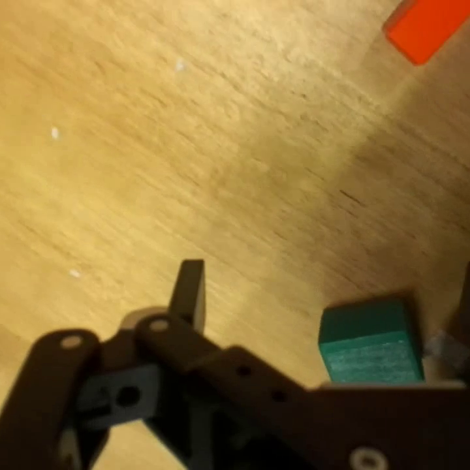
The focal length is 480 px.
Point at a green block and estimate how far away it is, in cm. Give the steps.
Location: (365, 341)
Endpoints: (320, 353), (414, 338)
Apparent size = sqrt((414 - 320)^2 + (353 - 338)^2) = 95 px
Real size: about 4.1 cm
Distance = focal length * real size / apparent size = 480 * 4.1 / 95 = 20.7 cm
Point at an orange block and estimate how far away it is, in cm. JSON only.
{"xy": [425, 20], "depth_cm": 15.1}
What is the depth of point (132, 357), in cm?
11.0
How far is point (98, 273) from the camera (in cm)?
26.0
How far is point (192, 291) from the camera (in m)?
0.133
